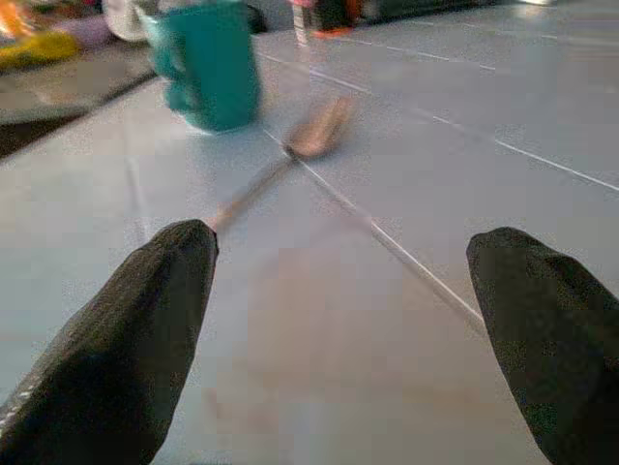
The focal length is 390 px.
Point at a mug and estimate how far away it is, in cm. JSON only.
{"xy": [208, 63], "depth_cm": 29.2}
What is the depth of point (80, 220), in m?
0.259
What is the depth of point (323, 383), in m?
0.128
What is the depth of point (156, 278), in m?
0.069
